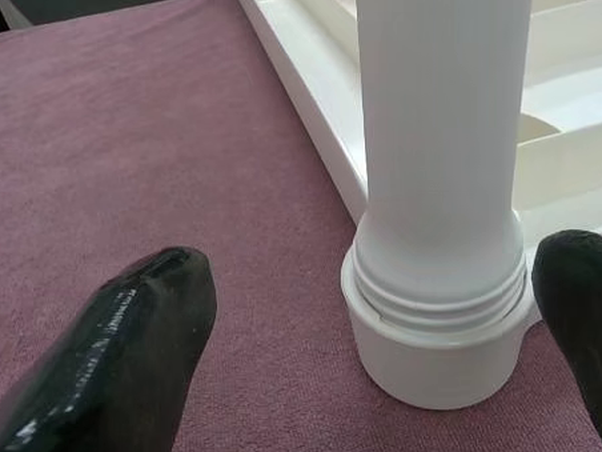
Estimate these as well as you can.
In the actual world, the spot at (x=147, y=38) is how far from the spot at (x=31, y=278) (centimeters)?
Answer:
Estimated: 30.1 cm.
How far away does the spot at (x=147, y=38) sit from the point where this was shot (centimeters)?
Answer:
That's 47.8 cm.
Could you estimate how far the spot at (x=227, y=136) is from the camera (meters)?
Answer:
Somewhere near 0.308 m.
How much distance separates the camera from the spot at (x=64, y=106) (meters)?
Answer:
Somewhere near 0.375 m.
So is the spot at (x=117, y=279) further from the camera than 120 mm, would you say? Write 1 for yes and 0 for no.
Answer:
0
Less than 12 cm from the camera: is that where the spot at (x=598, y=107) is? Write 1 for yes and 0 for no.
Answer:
0
